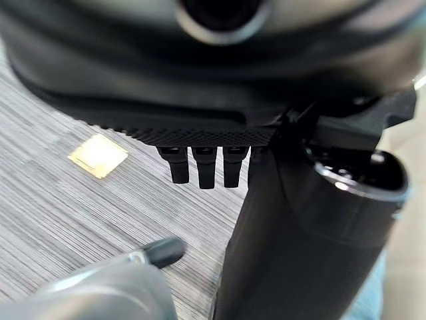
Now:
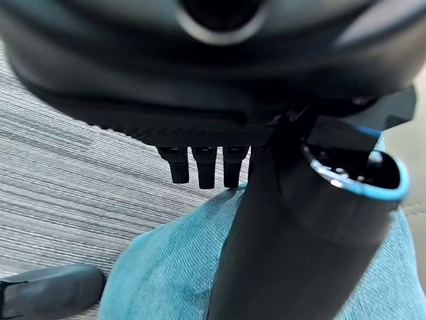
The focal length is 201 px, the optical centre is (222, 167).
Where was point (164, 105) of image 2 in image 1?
on the gripper
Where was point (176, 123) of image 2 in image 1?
on the gripper
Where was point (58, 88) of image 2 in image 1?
on the gripper
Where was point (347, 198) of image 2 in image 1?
on the gripper
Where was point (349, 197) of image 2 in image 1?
on the gripper
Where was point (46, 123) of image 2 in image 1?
hidden
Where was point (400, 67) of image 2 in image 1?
on the gripper
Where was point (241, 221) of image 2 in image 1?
on the gripper
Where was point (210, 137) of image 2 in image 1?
on the gripper
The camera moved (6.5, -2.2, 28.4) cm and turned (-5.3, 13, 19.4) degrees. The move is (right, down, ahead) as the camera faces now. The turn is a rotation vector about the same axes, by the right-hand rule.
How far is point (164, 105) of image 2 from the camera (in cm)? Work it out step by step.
In image 1: it moves with the camera, so can't triangulate
Estimated depth ≈ 6.1 cm
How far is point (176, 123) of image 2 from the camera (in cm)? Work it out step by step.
In image 1: it moves with the camera, so can't triangulate
Estimated depth ≈ 7.0 cm
